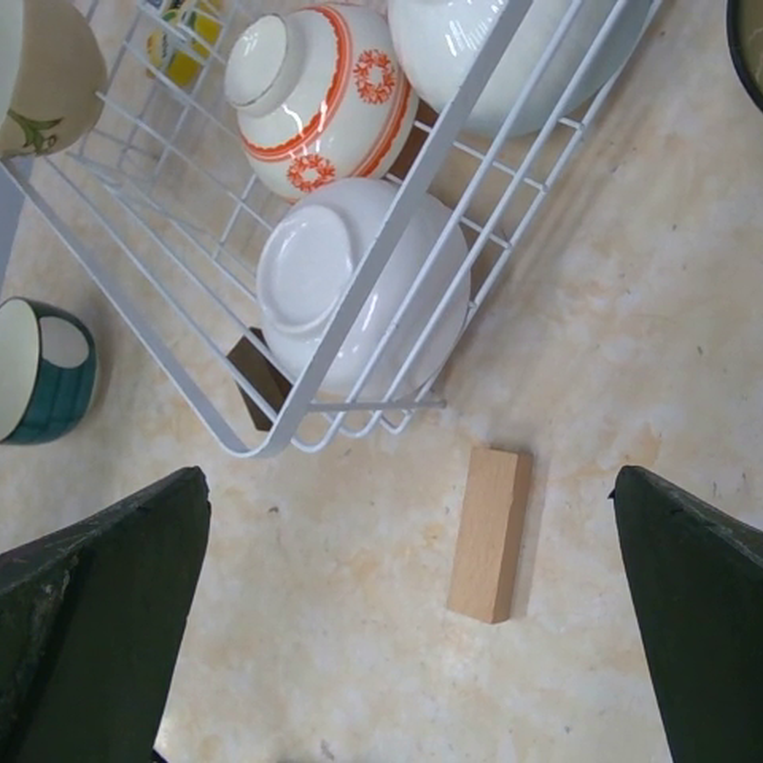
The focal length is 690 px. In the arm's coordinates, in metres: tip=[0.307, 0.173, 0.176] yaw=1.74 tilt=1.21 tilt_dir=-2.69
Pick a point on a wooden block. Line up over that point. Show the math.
Wooden block: at (501, 469)
Where the gripper would land: (656, 515)
Error right in the picture ≈ -0.062 m
Error up in the picture ≈ 0.022 m
Picture right, in the arm's axes = (cos(yaw), sin(yaw)) = (cos(1.74), sin(1.74)) = (-0.168, 0.986)
Picture up, in the arm's axes = (-sin(yaw), cos(yaw)) = (-0.986, -0.168)
Move = error right · picture right + error up · picture up = -0.062 · (-0.168, 0.986) + 0.022 · (-0.986, -0.168) = (-0.011, -0.065) m
New position = tip + move = (0.307, 0.173) + (-0.011, -0.065) = (0.296, 0.108) m
Length of the move = √((-0.011)² + (-0.065)²) = 0.066 m
Lined up to begin with (within 0.02 m)? 0.066 ≥ 0.02, so no
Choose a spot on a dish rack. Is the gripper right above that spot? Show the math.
Dish rack: at (164, 226)
Where the gripper would land: (656, 515)
Error right in the picture ≈ -0.355 m
Error up in the picture ≈ 0.229 m
Picture right, in the arm's axes = (cos(yaw), sin(yaw)) = (cos(1.74), sin(1.74)) = (-0.168, 0.986)
Picture up, in the arm's axes = (-sin(yaw), cos(yaw)) = (-0.986, -0.168)
Move = error right · picture right + error up · picture up = -0.355 · (-0.168, 0.986) + 0.229 · (-0.986, -0.168) = (-0.166, -0.389) m
New position = tip + move = (0.307, 0.173) + (-0.166, -0.389) = (0.141, -0.216) m
Length of the move = √((-0.166)² + (-0.389)²) = 0.423 m
Lined up (within 0.02 m)? 0.423 ≥ 0.02, so no
